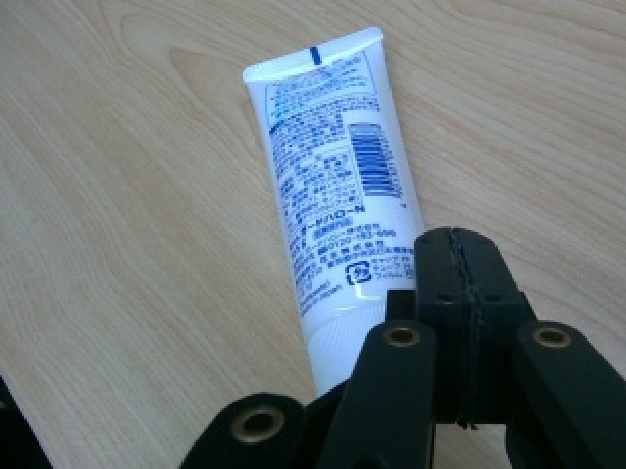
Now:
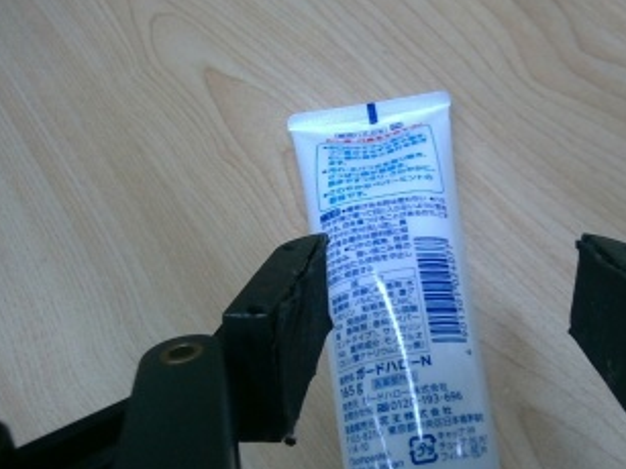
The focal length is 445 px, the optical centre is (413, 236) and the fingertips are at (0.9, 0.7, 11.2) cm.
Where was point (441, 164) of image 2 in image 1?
[374, 76]
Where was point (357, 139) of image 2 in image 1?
[304, 76]
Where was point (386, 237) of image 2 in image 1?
[323, 129]
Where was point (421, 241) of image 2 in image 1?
[354, 127]
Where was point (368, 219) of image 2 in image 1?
[308, 120]
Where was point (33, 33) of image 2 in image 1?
[20, 47]
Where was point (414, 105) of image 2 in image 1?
[352, 42]
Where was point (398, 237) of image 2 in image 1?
[334, 127]
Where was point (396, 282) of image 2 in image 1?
[332, 157]
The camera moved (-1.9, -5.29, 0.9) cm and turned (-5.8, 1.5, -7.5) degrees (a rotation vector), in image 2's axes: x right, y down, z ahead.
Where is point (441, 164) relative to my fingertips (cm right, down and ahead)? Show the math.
Match in image 1: (374, 76)
Lens distortion: small
With the camera's turn undone = (374, 76) rotated by (5.8, -1.5, 7.5) degrees = (386, 18)
Shift in y = 18 - 164 = -146 px
Pixels from centre = 18 - 236 = -218 px
Depth = (focal length * move down - pixels from centre * move ahead) / shift = (445 * (-5.29) - (-218) * 0.9) / (-146) = (-2354.05 - (-196.2)) / (-146) = -2157.85 / (-146) = 14.8 cm
Right of the camera = (x - centre x) * depth / focal length = (441 - 413) * 14.8 / 445 = 0.9 cm
Down from the camera = (y - centre y) * depth / focal length = (164 - 236) * 14.8 / 445 = -2.4 cm
From the fingertips = (right, down, depth) - fingertips = (0.9, -2.4, 14.8) - (0.9, 0.7, 11.2) = (0.0, -3.1, 3.6) cm
Between the fingers? no
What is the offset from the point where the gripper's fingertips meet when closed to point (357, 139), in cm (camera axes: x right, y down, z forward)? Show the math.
Match in image 1: (304, 76)
Lens distortion: small
With the camera's turn undone = (304, 76) rotated by (5.8, -1.5, 7.5) degrees = (312, 7)
Shift in y = 7 - 139 = -132 px
Pixels from centre = 7 - 236 = -229 px
Depth = (focal length * move down - pixels from centre * move ahead) / shift = (445 * (-5.29) - (-229) * 0.9) / (-132) = (-2354.05 - (-206.1)) / (-132) = -2147.95 / (-132) = 16.3 cm
Right of the camera = (x - centre x) * depth / focal length = (357 - 413) * 16.3 / 445 = -2.1 cm
Down from the camera = (y - centre y) * depth / focal length = (139 - 236) * 16.3 / 445 = -3.6 cm
From the fingertips = (right, down, depth) - fingertips = (-2.1, -3.6, 16.3) - (0.9, 0.7, 11.2) = (-3.0, -4.3, 5.1) cm
Between the fingers? no
